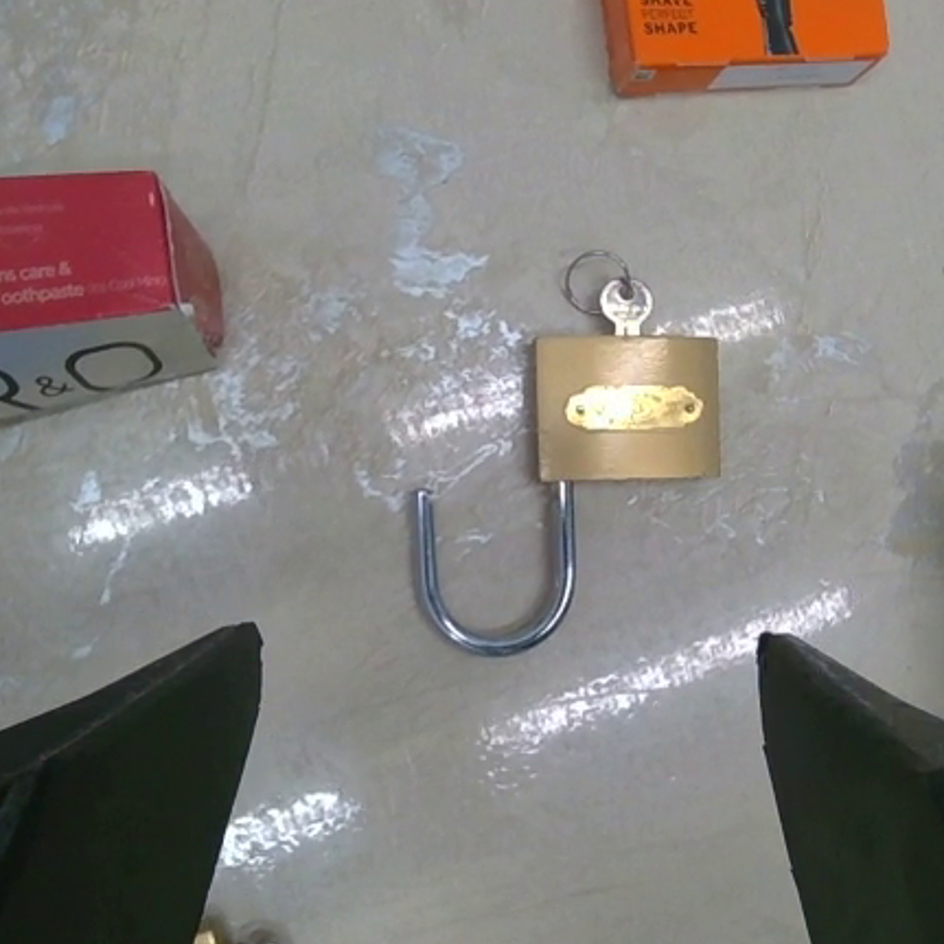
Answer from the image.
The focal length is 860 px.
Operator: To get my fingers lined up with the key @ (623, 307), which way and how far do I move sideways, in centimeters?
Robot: Measured left/right from the fingertips, the key @ (623, 307) sits 3.4cm to the right.
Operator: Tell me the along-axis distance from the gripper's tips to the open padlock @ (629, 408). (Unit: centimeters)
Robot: Along the gripper's pointing direction, the open padlock @ (629, 408) lies ahead of the fingertips by 14.1cm.
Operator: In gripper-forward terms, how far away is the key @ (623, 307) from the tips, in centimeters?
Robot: Measured along the approach axis, the fingertips are short of the key @ (623, 307) by 17.3cm.
